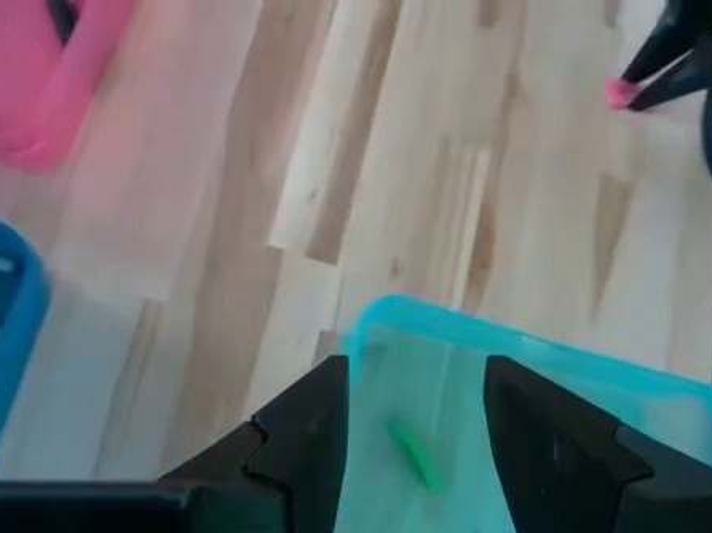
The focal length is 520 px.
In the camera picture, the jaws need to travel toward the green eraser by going down.
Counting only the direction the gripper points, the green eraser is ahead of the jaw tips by 176 mm.
